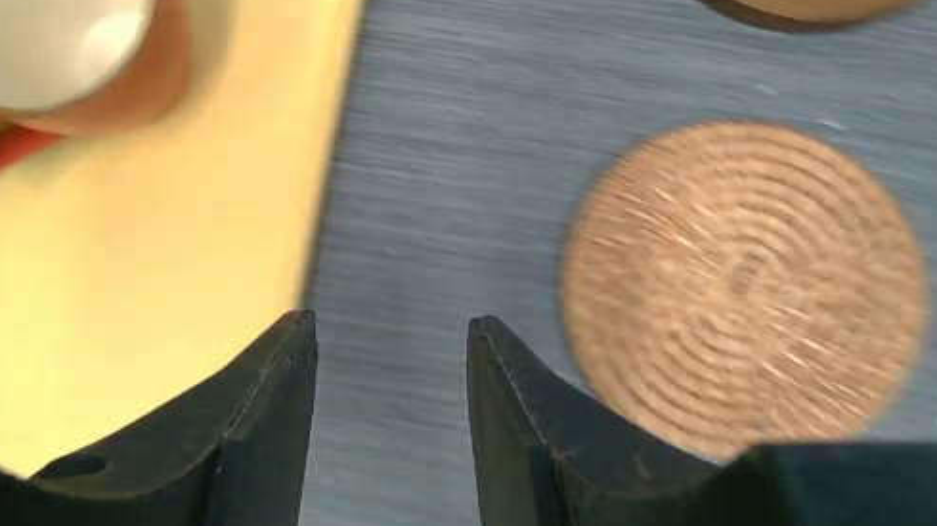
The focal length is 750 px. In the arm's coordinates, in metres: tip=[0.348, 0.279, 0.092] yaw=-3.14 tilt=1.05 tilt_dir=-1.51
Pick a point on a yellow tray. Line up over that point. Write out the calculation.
Yellow tray: pixel (73, 287)
Spot straight below the gripper: (421, 345)
Error right in the image: about -0.109 m
Error up in the image: about 0.017 m
Image right, in the arm's axes = (cos(yaw), sin(yaw)) = (cos(-3.14), sin(-3.14)) = (-1.000, -0.002)
Image up, in the arm's axes = (-sin(yaw), cos(yaw)) = (0.002, -1.000)
Move = error right * image right + error up * image up = -0.109 * (-1.000, -0.002) + 0.017 * (0.002, -1.000) = (0.109, -0.017) m
Goal = tip + move = (0.348, 0.279) + (0.109, -0.017) = (0.457, 0.262) m
Length of the move = sqrt(0.109^2 + (-0.017)^2) = 0.110 m
Lined up before moving (within 0.02 m)? 0.110 >= 0.02, so no
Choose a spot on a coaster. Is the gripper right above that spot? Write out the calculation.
Coaster: pixel (744, 287)
Spot straight below the gripper: (421, 345)
Error right in the image: about 0.092 m
Error up in the image: about 0.015 m
Image right, in the arm's axes = (cos(yaw), sin(yaw)) = (cos(-3.14), sin(-3.14)) = (-1.000, -0.002)
Image up, in the arm's axes = (-sin(yaw), cos(yaw)) = (0.002, -1.000)
Move = error right * image right + error up * image up = 0.092 * (-1.000, -0.002) + 0.015 * (0.002, -1.000) = (-0.092, -0.015) m
Goal = tip + move = (0.348, 0.279) + (-0.092, -0.015) = (0.256, 0.264) m
Length of the move = sqrt((-0.092)^2 + (-0.015)^2) = 0.093 m
Lined up (within 0.02 m)? 0.093 >= 0.02, so no
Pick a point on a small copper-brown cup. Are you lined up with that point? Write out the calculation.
Small copper-brown cup: pixel (56, 25)
Spot straight below the gripper: (421, 345)
Error right in the image: about -0.106 m
Error up in the image: about 0.092 m
Image right, in the arm's axes = (cos(yaw), sin(yaw)) = (cos(-3.14), sin(-3.14)) = (-1.000, -0.002)
Image up, in the arm's axes = (-sin(yaw), cos(yaw)) = (0.002, -1.000)
Move = error right * image right + error up * image up = -0.106 * (-1.000, -0.002) + 0.092 * (0.002, -1.000) = (0.106, -0.092) m
Goal = tip + move = (0.348, 0.279) + (0.106, -0.092) = (0.454, 0.187) m
Length of the move = sqrt(0.106^2 + (-0.092)^2) = 0.140 m
Lined up (within 0.02 m)? 0.140 >= 0.02, so no
